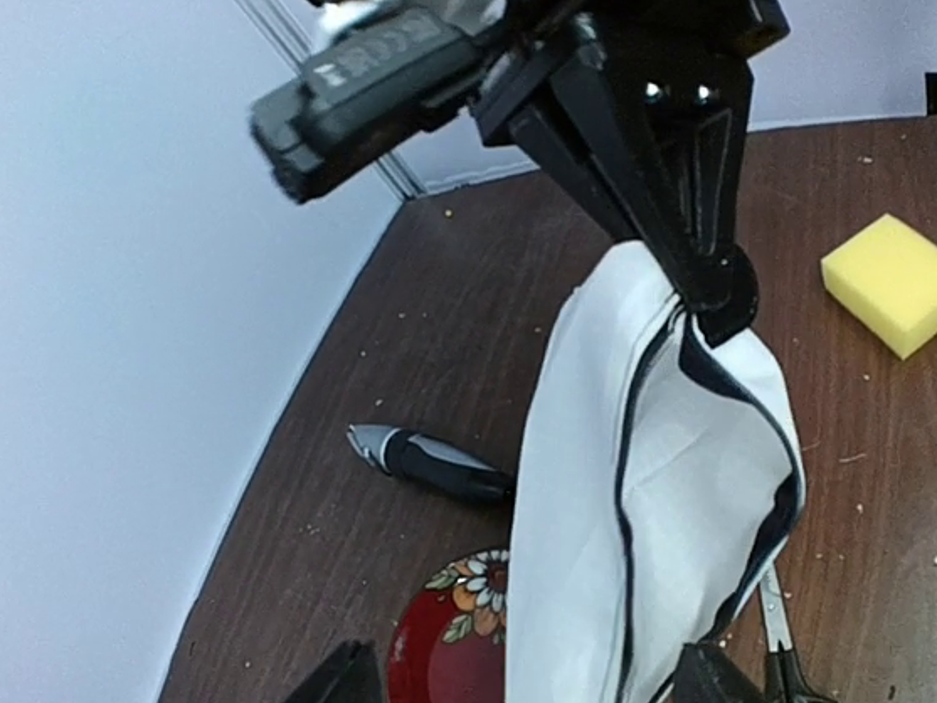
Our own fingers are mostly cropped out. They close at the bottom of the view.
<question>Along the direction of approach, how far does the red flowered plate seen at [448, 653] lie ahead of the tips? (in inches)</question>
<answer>Around 6.8in to go.</answer>
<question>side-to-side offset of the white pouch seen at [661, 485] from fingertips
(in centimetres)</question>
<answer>About 3.8cm to the right.</answer>
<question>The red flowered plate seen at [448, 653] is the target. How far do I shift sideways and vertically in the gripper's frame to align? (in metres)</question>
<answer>Shift 0.051m to the left and 0.218m down.</answer>
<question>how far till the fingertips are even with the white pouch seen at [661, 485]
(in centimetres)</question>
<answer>6.6cm forward.</answer>
